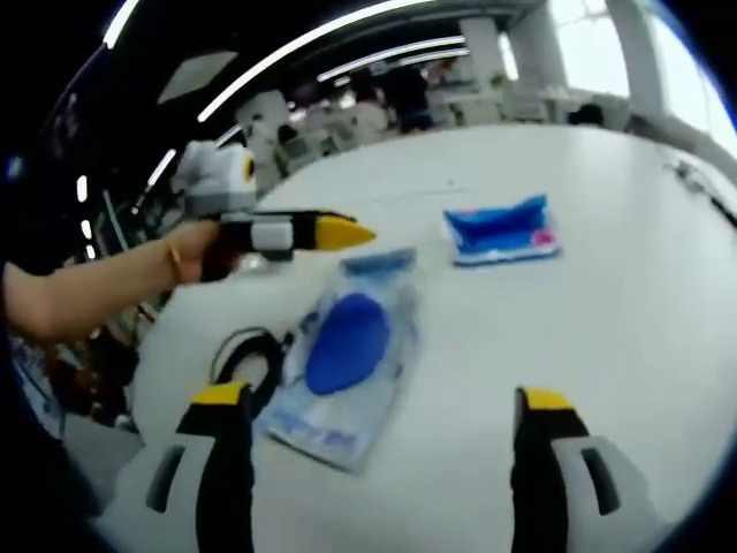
In camera coordinates, the spot at <238, 369> has a depth of 24.4 cm.
distance from the spot at <321, 148> to the spot at <220, 278> is roughly 321.3 cm
The distance from the camera to the spot at <220, 278> is 21.3 cm.
When the pouch seen at <346, 351> and the spot at <281, 157> are compared by camera distance, the farther is the spot at <281, 157>.
